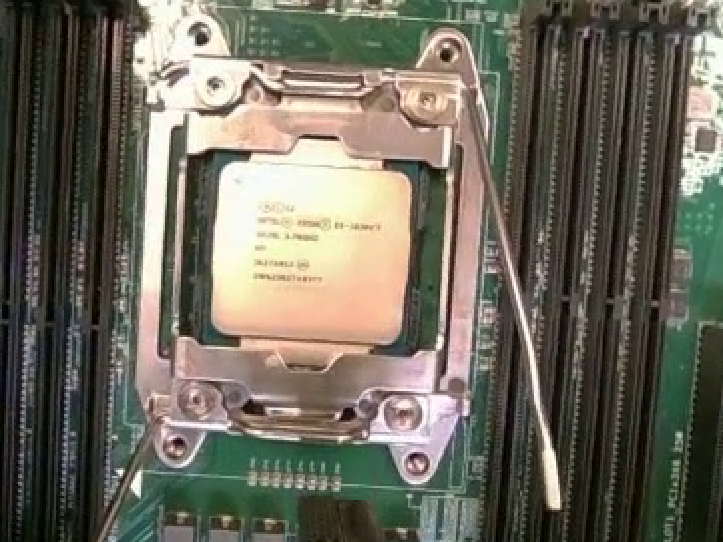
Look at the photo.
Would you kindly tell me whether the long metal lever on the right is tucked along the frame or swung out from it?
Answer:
It is swung out from the frame.
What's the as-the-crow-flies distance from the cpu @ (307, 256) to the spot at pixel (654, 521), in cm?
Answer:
~10.4 cm.
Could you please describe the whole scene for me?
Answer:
The photo looks down on a green circuit board with a processor sitting in a silver metal frame at the centre. Rows of long dark slots run along the left and right sides. A thin metal lever angles away from the frame towards the lower right, and another reaches towards the lower left.
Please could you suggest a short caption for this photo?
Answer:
Processor in a metal socket frame
